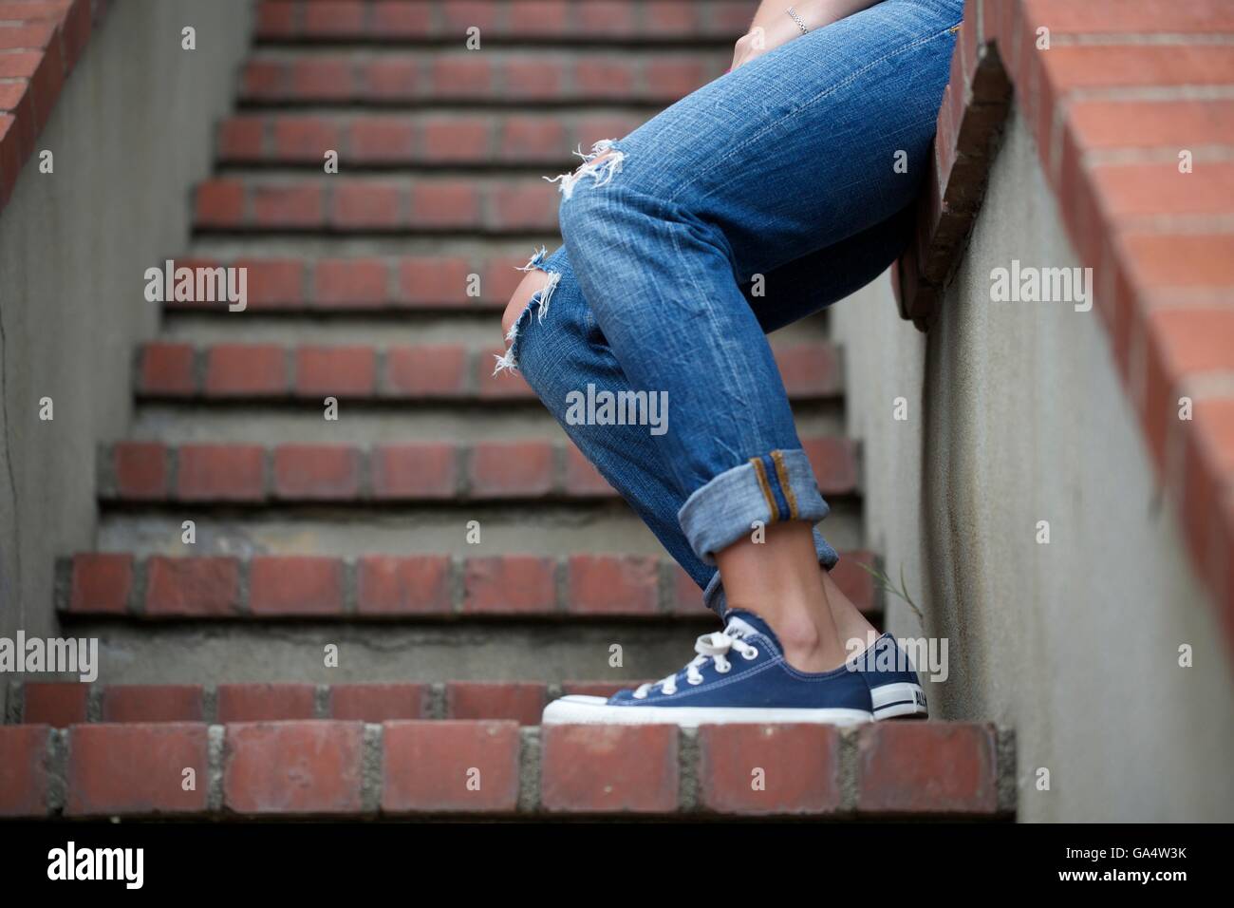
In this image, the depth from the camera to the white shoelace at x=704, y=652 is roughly 1.82 meters.
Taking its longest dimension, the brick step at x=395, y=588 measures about 0.90 meters.
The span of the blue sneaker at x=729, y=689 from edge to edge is 0.08 meters.
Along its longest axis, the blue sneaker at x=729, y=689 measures 0.25 meters.
